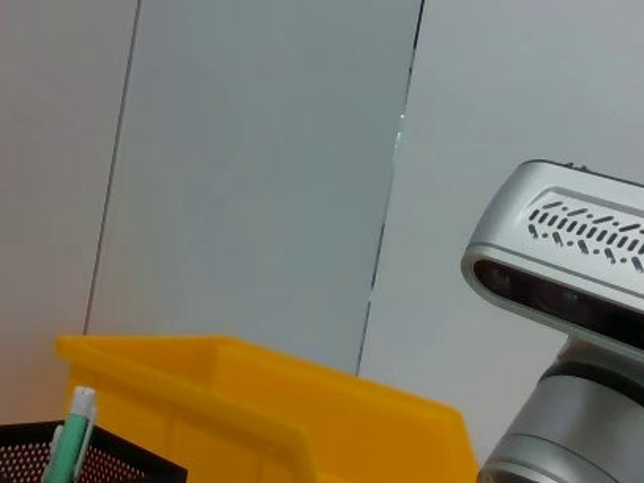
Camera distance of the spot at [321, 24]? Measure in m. 0.794 metres
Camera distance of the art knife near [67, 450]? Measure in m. 0.390 metres
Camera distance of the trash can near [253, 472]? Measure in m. 0.454 metres
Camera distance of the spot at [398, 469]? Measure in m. 0.552 metres
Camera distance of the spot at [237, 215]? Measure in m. 0.735 metres
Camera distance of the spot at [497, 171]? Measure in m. 0.922 metres
